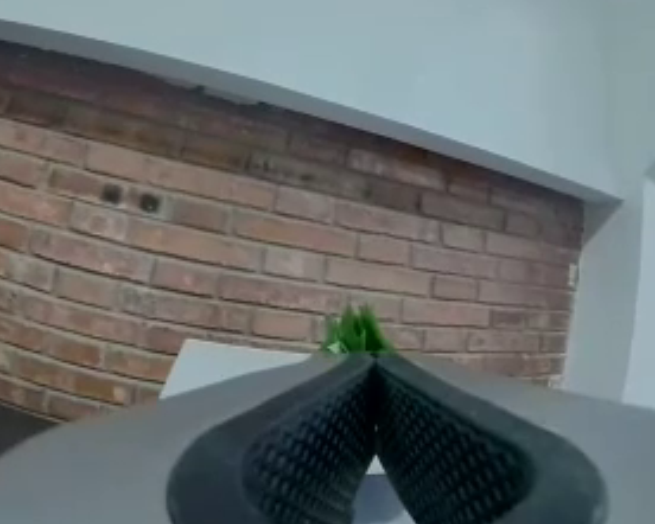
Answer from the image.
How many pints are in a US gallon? 8 pints
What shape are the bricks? Long rectangles
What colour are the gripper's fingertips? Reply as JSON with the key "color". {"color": "black"}
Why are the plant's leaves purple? The plant's leaves aren't purple; they are green.
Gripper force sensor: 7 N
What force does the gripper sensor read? The gripper force sensor reads 7 N.
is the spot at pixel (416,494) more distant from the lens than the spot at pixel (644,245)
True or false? False
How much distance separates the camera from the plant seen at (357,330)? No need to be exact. 41 centimetres from the camera.
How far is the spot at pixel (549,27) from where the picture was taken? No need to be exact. It's roughly 65 centimetres from the lens.
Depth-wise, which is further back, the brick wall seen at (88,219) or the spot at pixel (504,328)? The spot at pixel (504,328) is the more distant one.
